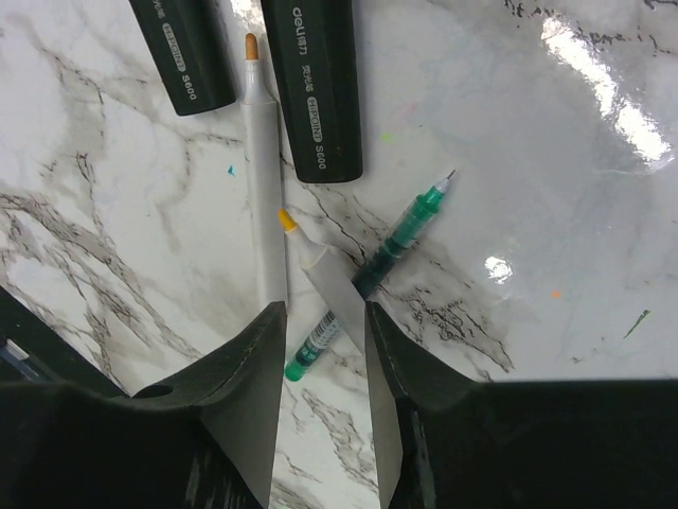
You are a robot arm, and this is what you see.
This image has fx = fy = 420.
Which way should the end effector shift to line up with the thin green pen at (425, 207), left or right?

Right.

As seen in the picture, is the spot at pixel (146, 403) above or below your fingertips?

Below.

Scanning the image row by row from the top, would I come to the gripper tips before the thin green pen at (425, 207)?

No.

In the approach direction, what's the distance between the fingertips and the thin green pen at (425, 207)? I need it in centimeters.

2.4cm.

